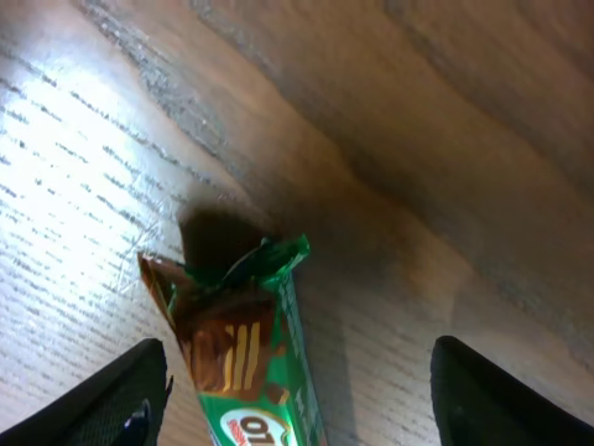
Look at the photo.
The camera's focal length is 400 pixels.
- Please tell me the depth of point (265, 149) as seen from the camera.
- It's 0.089 meters away.
- Say the depth of the green-and-brown snack bar seen at (241, 347).
- Depth: 0.083 meters.
- How far is point (405, 177) from where the picture was taken?
- 0.091 meters.
- depth from camera for point (210, 363)
- About 0.085 meters from the camera.
- Could you work out the distance between point (274, 134) and the green-and-brown snack bar seen at (241, 347)?
- Approximately 0.046 meters.
